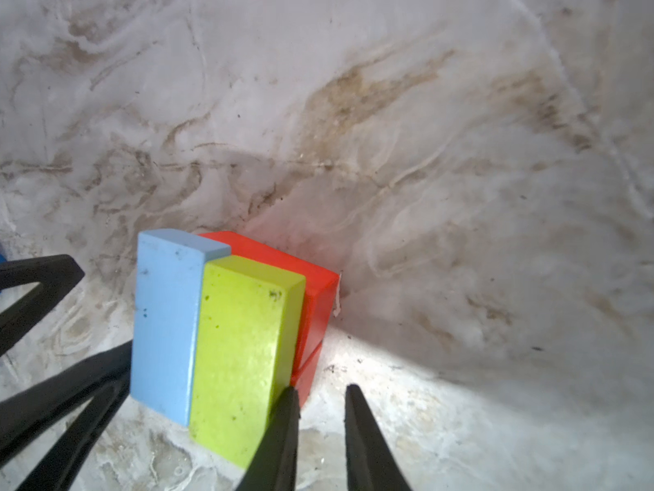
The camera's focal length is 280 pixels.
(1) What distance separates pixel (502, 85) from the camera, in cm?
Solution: 9.2cm
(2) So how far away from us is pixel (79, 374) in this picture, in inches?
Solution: 3.6in
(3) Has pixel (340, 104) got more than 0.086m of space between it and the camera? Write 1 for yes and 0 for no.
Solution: 1
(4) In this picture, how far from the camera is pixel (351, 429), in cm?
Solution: 8.0cm
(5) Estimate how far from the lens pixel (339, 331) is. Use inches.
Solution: 4.8in
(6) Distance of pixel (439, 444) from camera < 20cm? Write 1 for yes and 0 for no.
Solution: 1
